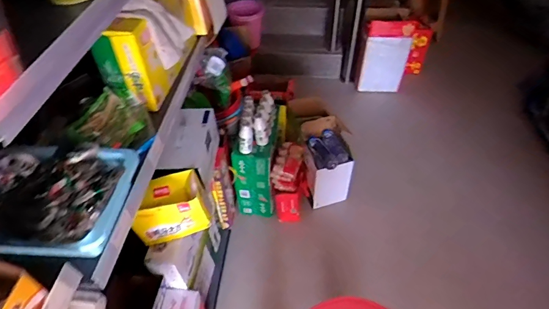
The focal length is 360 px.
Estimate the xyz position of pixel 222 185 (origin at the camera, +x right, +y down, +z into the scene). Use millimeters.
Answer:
(-193, 115, 1358)

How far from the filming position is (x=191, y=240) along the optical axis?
3.593 feet

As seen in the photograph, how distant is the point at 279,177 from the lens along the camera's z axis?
1483 mm

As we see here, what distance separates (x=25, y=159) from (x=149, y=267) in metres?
0.458

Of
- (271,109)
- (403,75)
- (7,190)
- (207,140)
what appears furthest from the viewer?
(403,75)

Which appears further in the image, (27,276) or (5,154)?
(5,154)

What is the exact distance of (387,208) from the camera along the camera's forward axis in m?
2.096

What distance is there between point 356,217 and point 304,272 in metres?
0.431

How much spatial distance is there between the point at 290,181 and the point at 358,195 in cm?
66.3

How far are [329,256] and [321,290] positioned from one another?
0.603 feet

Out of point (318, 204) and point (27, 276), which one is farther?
point (318, 204)

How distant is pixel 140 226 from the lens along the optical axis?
3.164ft

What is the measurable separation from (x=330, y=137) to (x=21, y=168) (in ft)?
3.973

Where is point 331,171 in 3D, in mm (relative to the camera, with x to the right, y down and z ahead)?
(243, 74, 1546)

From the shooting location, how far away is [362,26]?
2.456 metres

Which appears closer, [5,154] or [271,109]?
[5,154]

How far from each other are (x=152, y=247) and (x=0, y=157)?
47.0 centimetres

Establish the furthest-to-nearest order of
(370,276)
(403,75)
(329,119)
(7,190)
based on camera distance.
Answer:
(403,75) > (370,276) > (329,119) > (7,190)

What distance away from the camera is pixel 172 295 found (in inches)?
41.68

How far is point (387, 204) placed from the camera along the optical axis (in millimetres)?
2121

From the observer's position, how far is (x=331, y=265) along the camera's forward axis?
1.979m

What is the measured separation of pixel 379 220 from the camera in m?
2.120

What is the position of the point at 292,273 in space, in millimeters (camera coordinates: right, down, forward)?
(91, 600, 1832)
